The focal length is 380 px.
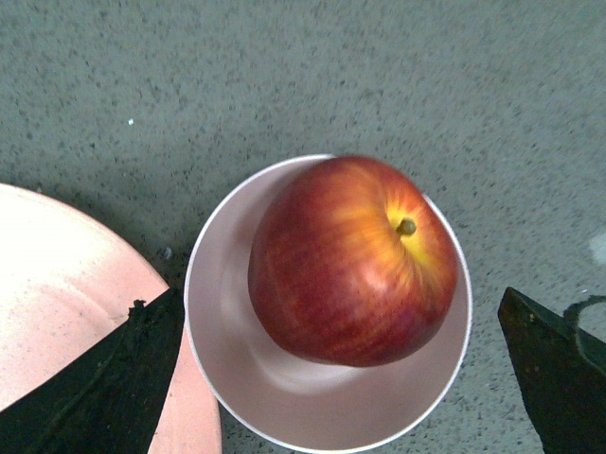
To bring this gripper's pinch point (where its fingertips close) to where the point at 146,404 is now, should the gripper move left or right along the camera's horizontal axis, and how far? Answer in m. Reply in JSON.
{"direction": "left", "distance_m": 0.044}

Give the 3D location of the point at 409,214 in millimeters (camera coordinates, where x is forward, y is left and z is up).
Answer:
(128, -36, 6)

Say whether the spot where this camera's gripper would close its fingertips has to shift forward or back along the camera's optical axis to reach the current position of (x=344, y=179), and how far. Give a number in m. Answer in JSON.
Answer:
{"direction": "forward", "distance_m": 0.025}

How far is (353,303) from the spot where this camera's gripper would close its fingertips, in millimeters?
13

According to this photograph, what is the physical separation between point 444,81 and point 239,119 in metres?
0.135

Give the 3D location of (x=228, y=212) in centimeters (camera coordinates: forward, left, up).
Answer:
(14.9, 2.9, 0.8)

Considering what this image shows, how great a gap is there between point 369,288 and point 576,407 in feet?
0.178

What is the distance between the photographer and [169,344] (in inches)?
3.54

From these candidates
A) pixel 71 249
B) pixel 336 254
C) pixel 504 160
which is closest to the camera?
pixel 336 254

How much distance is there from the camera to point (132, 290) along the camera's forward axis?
16.3cm

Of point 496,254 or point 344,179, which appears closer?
point 344,179

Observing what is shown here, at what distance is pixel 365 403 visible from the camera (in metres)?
0.161

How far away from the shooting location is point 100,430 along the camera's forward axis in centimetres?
6.6

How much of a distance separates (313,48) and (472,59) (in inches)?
4.30

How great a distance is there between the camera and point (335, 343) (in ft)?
0.386

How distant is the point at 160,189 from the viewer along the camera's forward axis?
0.633 feet

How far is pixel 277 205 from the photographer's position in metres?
0.137

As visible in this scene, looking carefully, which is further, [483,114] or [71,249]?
[483,114]

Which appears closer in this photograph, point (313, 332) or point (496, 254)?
point (313, 332)

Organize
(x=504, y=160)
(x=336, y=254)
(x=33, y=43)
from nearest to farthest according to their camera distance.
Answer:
(x=336, y=254) → (x=33, y=43) → (x=504, y=160)

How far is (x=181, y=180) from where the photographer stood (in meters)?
0.197

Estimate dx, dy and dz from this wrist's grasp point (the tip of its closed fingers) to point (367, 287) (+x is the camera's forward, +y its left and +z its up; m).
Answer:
(0.011, -0.009, 0.002)

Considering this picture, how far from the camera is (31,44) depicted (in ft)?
0.646

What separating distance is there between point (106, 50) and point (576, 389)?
245 mm

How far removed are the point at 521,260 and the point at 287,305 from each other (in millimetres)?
171

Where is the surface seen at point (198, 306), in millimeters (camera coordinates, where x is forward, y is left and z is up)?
(145, 40, -29)

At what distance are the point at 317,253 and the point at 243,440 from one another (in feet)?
0.383
